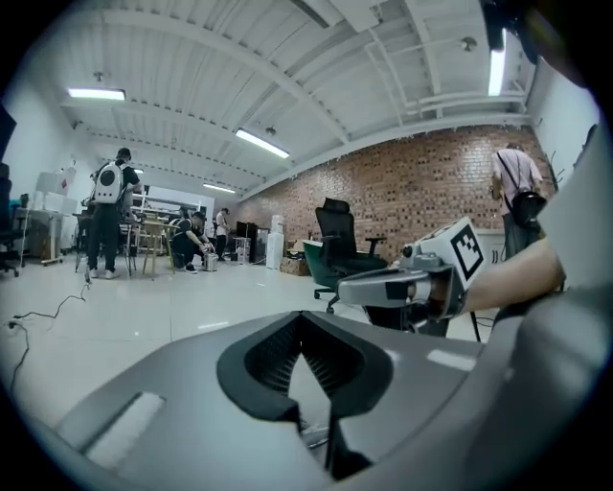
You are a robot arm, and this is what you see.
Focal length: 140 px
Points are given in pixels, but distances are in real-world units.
* **Euclidean distance pixel x=387, y=233 to pixel x=296, y=297:** 165 cm.
* **farther from camera (pixel x=246, y=216 vs pixel x=387, y=233):** Pixel x=246, y=216.
* **farther from lens, pixel x=296, y=297 or pixel x=401, y=242:** Pixel x=401, y=242.
